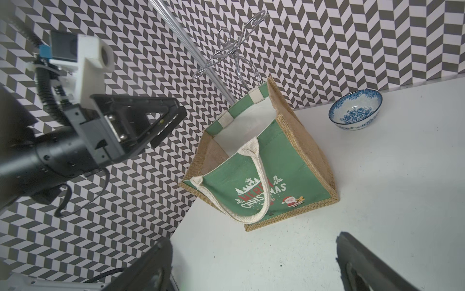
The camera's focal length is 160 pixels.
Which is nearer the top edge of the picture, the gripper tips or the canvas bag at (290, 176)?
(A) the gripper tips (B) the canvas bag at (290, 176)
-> B
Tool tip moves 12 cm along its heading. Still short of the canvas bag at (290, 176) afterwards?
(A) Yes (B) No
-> A
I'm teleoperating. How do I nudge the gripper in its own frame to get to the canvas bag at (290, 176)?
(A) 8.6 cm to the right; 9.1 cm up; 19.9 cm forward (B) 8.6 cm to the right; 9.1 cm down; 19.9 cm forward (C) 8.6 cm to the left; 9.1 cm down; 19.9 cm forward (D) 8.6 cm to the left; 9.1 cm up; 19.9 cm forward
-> B
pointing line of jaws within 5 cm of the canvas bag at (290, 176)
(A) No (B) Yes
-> A
